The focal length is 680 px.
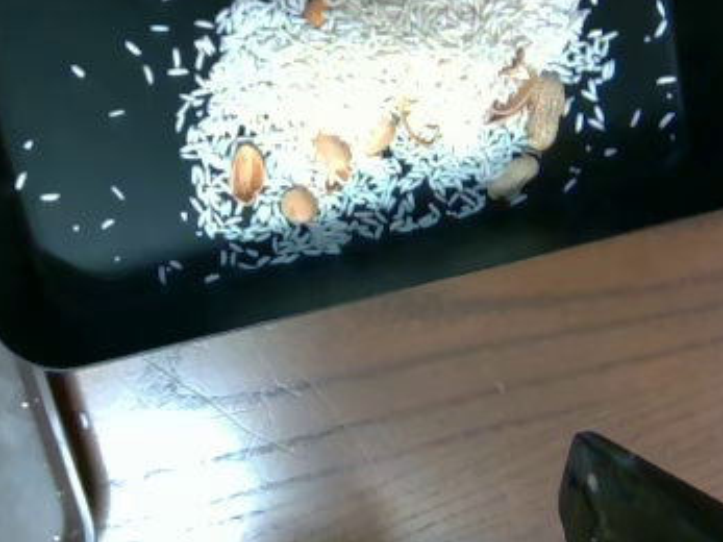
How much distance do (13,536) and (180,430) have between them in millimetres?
83

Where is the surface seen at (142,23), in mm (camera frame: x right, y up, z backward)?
(-78, 88, -229)

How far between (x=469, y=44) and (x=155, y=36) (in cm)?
11.4

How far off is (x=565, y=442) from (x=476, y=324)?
0.214ft

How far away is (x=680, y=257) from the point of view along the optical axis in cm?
29.2

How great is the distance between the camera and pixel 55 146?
0.23 m

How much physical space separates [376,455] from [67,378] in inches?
5.05

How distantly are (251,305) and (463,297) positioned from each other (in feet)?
0.29

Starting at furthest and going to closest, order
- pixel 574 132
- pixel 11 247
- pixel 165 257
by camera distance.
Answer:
pixel 574 132 → pixel 165 257 → pixel 11 247

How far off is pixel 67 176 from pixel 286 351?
0.353 ft

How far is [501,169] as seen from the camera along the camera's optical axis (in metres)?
0.27

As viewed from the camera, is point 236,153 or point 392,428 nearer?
point 236,153

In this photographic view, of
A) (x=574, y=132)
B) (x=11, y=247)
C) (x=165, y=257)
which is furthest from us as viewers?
(x=574, y=132)

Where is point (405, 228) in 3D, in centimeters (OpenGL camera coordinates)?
(1.5, 1.6, -26.4)

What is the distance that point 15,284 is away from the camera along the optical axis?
0.22 metres

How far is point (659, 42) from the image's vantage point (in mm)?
270

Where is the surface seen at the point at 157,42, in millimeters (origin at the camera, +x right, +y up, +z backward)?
(-73, 82, -232)

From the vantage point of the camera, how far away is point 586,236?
24.8 centimetres

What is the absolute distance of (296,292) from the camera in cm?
24.4

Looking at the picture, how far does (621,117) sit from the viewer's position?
0.27 meters

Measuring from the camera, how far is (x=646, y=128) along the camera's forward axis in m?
0.28

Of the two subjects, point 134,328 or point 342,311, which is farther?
point 342,311

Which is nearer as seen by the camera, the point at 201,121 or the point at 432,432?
the point at 201,121
